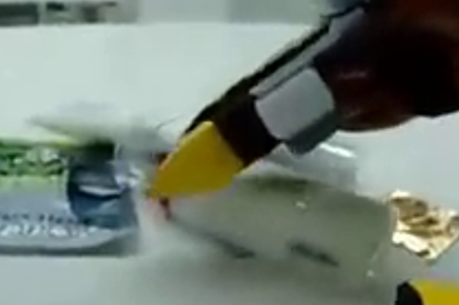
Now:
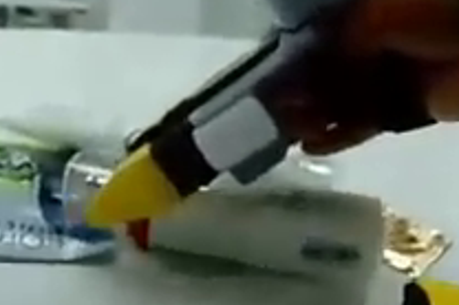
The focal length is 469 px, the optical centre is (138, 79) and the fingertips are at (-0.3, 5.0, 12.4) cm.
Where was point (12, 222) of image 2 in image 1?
[41, 215]
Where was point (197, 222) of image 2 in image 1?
[220, 211]
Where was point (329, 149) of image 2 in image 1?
[369, 127]
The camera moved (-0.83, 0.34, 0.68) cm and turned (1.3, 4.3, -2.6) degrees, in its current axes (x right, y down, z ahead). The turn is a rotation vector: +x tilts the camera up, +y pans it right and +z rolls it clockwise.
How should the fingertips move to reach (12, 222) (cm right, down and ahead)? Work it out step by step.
Same point in image 1: (41, 215)
Lens distortion: too large to triangulate
Depth ≈ 23.7 cm
Right of the camera ≈ -6.8 cm
Down from the camera ≈ 7.6 cm
Offset = (right, down, depth) − fingertips = (-6.8, 7.6, 23.7) − (-0.3, 5.0, 12.4) = (-6.5, 2.6, 11.3) cm
Between the fingers? no
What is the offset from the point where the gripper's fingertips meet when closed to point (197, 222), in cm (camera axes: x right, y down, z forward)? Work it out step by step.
Same point in image 1: (220, 211)
Lens distortion: small
Corrected for the turn = (220, 211) rotated by (-1.3, -4.3, 2.6) degrees = (178, 224)
Parallax in x = 178 − 197 = -19 px
Pixels from centre = 178 − 138 = 40 px
Depth = (focal length × move right − pixels from centre × move ahead) ÷ parallax = (469 × (-0.83) − 40 × 0.68) ÷ (-19) = (-389.27 − 27.2) ÷ (-19) = -416.47 ÷ (-19) = 21.9 cm
Right of the camera ≈ 2.8 cm
Down from the camera ≈ 6.9 cm
Offset = (right, down, depth) − fingertips = (2.8, 6.9, 21.9) − (-0.3, 5.0, 12.4) = (3.1, 1.9, 9.5) cm
Between the fingers? no
